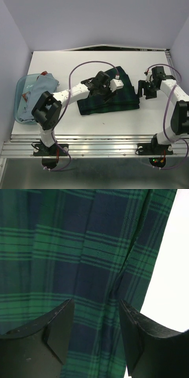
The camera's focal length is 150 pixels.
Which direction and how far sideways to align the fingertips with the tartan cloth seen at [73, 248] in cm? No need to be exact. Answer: left by 3cm
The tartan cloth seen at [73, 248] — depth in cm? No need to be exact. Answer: approx. 20cm
